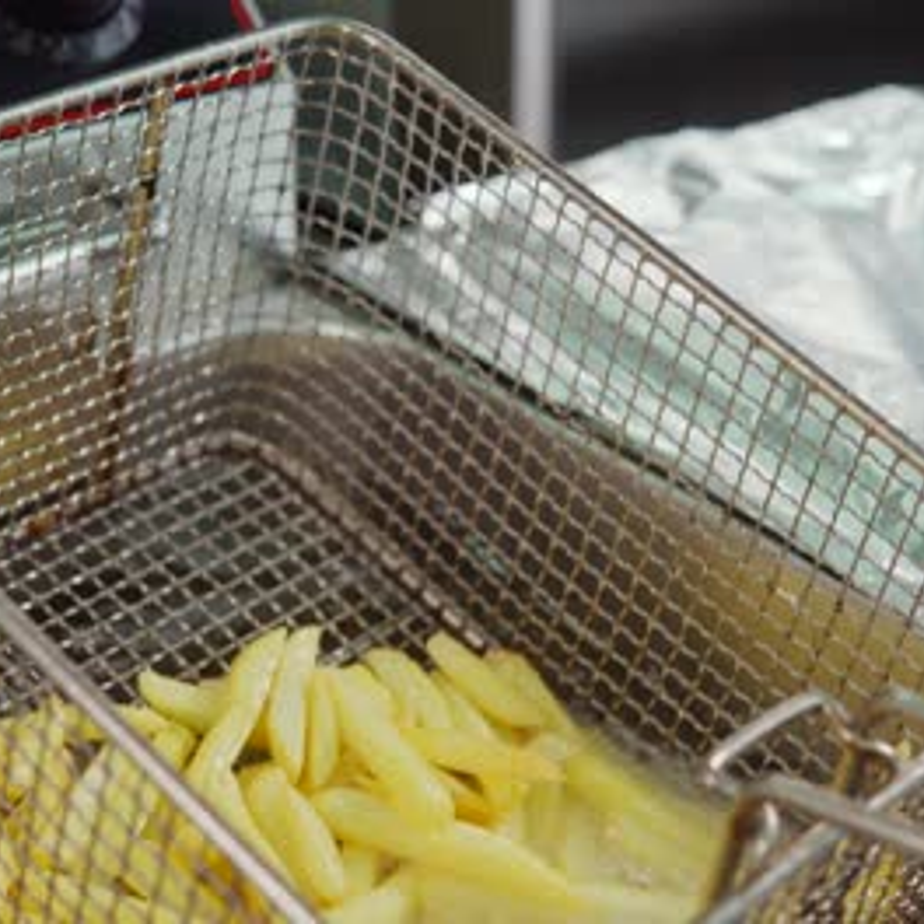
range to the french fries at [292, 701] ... 996 mm
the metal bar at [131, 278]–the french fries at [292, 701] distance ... 157 mm
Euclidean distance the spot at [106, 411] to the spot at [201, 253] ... 62 mm
